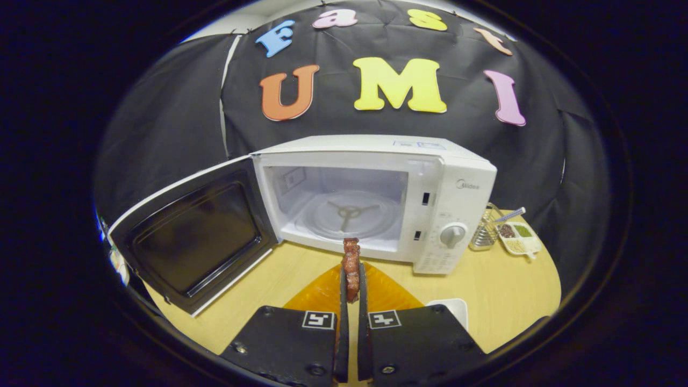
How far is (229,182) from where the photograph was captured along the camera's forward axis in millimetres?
258

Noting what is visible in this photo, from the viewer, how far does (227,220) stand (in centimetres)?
27.2

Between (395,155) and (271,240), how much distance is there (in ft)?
1.17

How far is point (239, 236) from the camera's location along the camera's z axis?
30.7 centimetres

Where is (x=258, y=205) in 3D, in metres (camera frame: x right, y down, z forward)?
(-0.186, 0.023, 0.333)

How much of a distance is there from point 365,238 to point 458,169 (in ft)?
0.84

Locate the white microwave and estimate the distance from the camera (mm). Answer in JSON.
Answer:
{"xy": [457, 183], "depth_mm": 193}

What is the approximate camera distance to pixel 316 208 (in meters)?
0.51

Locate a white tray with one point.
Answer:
(452, 308)

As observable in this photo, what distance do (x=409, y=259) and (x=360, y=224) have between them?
155mm

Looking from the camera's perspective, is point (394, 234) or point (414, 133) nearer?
point (394, 234)

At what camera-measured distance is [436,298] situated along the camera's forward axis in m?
0.23

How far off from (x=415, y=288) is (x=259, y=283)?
320 mm

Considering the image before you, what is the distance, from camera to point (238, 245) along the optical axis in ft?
1.01

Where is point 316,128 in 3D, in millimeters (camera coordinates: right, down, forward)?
(-123, -317, 658)

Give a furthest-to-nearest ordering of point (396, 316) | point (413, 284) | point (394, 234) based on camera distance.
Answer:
point (394, 234), point (413, 284), point (396, 316)

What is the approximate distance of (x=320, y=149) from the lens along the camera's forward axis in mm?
260

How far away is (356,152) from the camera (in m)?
0.25

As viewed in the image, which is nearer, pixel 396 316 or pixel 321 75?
pixel 396 316

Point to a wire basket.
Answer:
(482,234)
